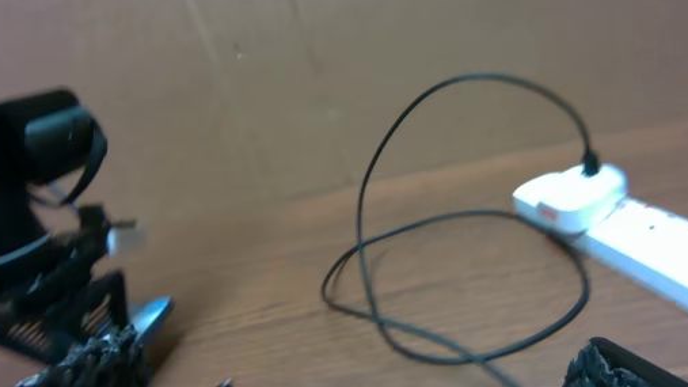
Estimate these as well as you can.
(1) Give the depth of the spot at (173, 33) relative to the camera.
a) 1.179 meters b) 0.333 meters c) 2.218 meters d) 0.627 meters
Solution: d
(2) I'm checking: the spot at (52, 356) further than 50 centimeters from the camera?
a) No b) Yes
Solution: a
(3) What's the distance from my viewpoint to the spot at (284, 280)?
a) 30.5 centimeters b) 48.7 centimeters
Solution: b
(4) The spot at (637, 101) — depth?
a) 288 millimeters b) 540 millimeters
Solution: b
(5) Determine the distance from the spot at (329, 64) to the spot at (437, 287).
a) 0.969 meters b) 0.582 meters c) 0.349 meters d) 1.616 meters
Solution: c
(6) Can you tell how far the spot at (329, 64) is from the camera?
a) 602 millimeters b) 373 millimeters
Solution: a
